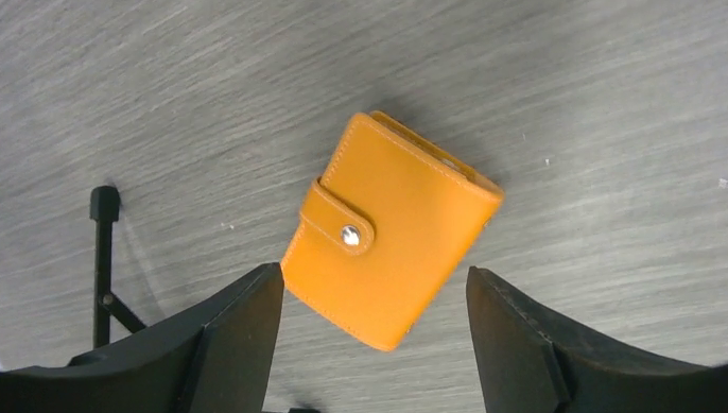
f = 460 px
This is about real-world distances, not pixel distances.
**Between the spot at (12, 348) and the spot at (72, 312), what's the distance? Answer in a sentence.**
The Euclidean distance from the spot at (12, 348) to the spot at (72, 312) measures 9.3 centimetres.

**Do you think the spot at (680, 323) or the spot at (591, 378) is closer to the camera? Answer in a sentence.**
Measured from the camera, the closer of the spot at (680, 323) and the spot at (591, 378) is the spot at (591, 378).

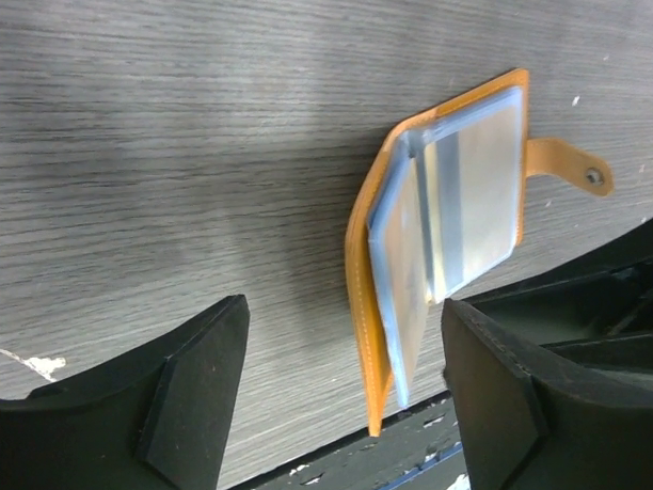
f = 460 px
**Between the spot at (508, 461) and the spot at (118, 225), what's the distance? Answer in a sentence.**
The Euclidean distance from the spot at (508, 461) to the spot at (118, 225) measures 12.6 centimetres.

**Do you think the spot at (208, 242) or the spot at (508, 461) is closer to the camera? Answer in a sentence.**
Measured from the camera, the closer of the spot at (208, 242) and the spot at (508, 461) is the spot at (508, 461).

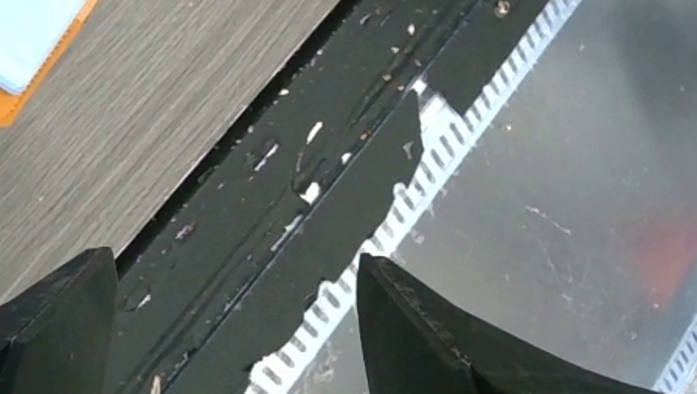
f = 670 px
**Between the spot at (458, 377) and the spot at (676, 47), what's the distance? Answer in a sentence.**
The Euclidean distance from the spot at (458, 377) to the spot at (676, 47) measures 57.1 centimetres.

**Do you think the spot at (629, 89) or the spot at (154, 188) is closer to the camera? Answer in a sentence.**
Measured from the camera, the closer of the spot at (629, 89) and the spot at (154, 188) is the spot at (154, 188).

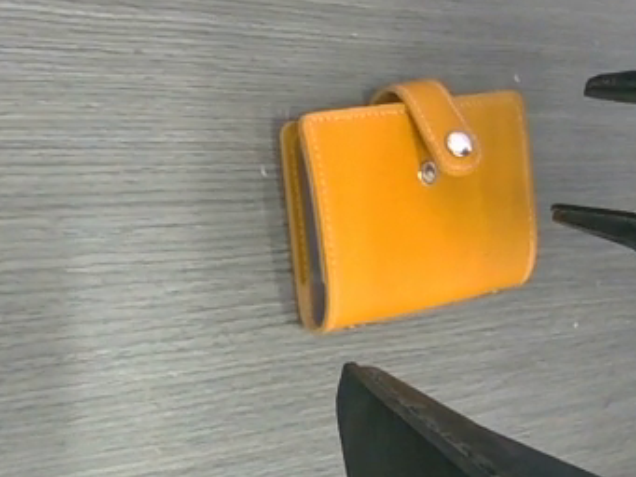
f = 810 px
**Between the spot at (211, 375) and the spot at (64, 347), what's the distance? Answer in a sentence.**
The Euclidean distance from the spot at (211, 375) to the spot at (64, 347) measures 5.4 centimetres.

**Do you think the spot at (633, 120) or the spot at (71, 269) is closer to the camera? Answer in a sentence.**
Measured from the camera, the closer of the spot at (633, 120) and the spot at (71, 269) is the spot at (71, 269).

